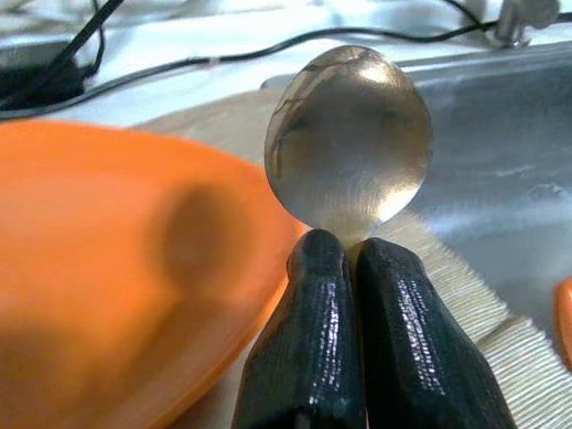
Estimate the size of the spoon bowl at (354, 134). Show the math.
Physical size ~ 4.6 cm
Endpoints: (302, 220), (396, 67)
Apparent size = sqrt((396 - 302)**2 + (220 - 67)**2) = 180 px
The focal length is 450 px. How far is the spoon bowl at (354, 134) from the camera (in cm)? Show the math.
Distance from the camera = focal length * physical size / apparent size = 450 * 4.6 / 180 = 11.5 cm
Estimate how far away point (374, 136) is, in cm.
11.0
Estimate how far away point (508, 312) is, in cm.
17.2
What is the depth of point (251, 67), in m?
0.402
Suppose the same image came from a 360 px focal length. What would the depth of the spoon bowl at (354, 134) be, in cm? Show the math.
Distance from the camera = focal length * physical size / apparent size = 360 * 4.6 / 180 = 9.2 cm
